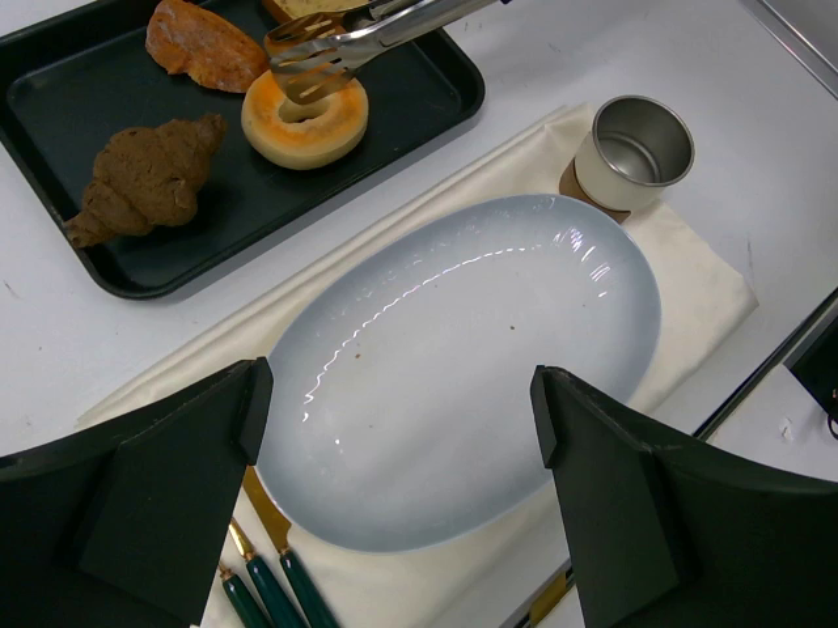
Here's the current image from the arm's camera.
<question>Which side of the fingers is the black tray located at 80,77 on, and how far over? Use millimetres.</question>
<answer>My estimate is 264mm to the left.</answer>
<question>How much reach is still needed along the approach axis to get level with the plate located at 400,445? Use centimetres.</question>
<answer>I'd say 7.4cm.</answer>
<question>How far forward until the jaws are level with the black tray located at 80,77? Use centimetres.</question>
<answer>The black tray located at 80,77 is 31.7cm ahead.</answer>
